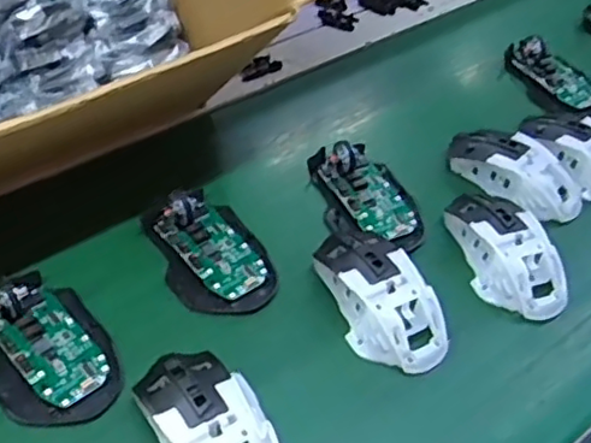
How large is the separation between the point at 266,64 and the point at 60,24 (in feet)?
0.66

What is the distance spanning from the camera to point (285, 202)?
58.9 centimetres

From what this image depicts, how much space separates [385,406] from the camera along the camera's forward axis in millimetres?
512

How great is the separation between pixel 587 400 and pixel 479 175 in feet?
0.64

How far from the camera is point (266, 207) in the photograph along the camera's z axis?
0.59 m

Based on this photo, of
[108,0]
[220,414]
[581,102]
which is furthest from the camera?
[581,102]

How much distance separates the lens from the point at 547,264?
20.49 inches

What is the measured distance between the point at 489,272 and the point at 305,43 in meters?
0.33

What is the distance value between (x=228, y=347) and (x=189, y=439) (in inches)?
5.19

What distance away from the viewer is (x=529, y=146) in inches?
23.08

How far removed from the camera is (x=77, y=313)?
480mm

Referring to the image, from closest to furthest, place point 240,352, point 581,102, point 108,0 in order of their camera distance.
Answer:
point 240,352 → point 108,0 → point 581,102

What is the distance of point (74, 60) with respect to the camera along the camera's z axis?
565 millimetres

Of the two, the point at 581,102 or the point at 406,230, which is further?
the point at 581,102

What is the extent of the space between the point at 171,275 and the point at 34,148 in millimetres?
152

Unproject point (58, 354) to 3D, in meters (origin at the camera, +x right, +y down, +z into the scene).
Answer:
(-0.149, 0.083, 0.455)

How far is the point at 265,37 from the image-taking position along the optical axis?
523mm

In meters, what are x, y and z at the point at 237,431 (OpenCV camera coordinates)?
(-0.032, 0.118, 0.407)

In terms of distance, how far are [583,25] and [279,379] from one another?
0.53 metres

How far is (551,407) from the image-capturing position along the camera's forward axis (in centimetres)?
49.4

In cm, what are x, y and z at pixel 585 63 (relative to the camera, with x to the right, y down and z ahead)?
(30.9, -16.8, 77.0)

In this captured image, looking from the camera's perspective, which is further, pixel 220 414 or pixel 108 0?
pixel 108 0

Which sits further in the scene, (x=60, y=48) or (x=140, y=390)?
(x=60, y=48)
